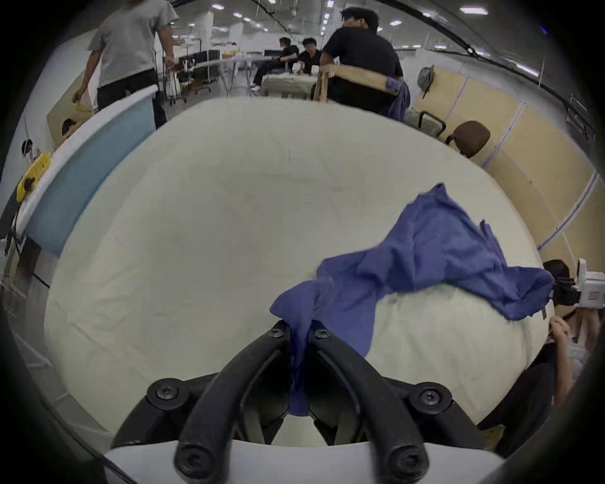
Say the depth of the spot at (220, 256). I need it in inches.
8.3 in

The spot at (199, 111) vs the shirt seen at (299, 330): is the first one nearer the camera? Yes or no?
No

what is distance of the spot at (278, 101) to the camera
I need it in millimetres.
622 mm

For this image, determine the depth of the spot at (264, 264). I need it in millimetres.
215 mm

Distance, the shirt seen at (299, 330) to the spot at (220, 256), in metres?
0.159 m

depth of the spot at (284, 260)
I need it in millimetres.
221 mm

